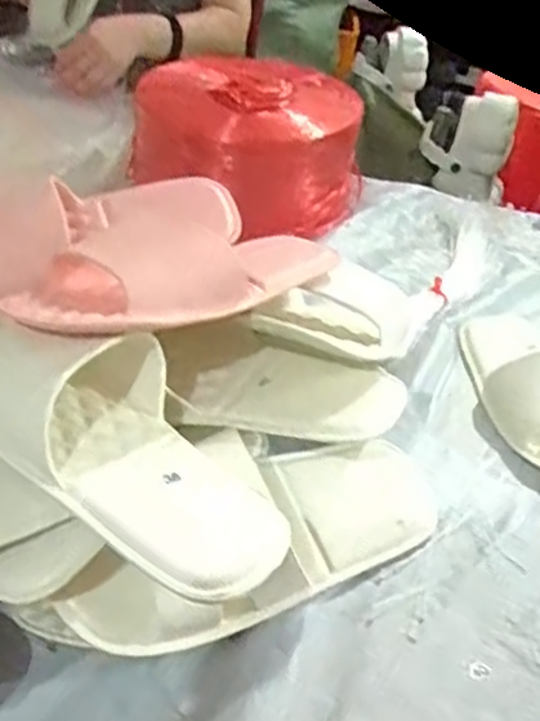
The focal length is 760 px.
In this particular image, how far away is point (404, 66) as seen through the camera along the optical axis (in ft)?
4.956

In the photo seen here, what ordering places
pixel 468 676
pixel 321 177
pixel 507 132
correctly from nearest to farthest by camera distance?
1. pixel 468 676
2. pixel 321 177
3. pixel 507 132

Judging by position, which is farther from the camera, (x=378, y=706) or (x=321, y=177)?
(x=321, y=177)

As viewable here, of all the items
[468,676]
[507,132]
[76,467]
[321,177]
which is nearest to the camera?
[76,467]

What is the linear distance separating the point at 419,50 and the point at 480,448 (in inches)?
43.20

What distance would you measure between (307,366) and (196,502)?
15.1 centimetres

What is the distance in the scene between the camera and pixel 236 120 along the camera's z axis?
2.948 ft

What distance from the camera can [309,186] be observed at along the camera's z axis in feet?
2.994

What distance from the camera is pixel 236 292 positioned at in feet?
1.574

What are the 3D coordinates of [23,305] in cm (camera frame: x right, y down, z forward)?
(-14.2, -3.1, 44.4)

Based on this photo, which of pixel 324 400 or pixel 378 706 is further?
pixel 324 400

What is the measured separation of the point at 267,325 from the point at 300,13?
224.2cm

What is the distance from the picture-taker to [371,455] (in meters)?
0.576

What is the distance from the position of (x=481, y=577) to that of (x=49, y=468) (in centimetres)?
29.8

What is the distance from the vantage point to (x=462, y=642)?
18.59 inches

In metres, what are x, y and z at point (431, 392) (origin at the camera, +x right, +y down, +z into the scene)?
(0.142, 0.029, 0.676)

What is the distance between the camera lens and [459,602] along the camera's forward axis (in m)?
0.497

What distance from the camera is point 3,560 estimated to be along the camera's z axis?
1.342 feet

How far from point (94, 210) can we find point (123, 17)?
2.780 ft

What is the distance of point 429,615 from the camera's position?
1.595 ft

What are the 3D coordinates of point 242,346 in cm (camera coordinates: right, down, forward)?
(-1.9, -0.9, 54.4)

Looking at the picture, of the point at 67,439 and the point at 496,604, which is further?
the point at 496,604

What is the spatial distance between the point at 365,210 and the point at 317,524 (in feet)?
1.830
